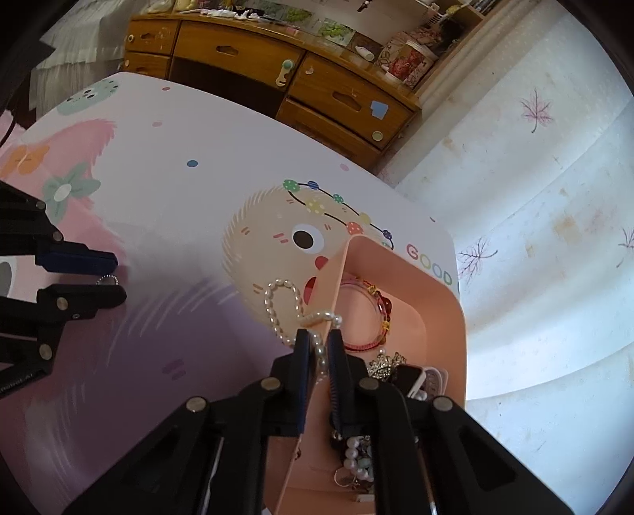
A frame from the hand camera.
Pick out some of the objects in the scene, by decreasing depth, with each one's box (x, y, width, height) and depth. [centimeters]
1. red beaded bracelet: [341, 278, 51, 74]; 19.6 cm
2. silver rhinestone jewelry: [366, 349, 41, 32]; 14.6 cm

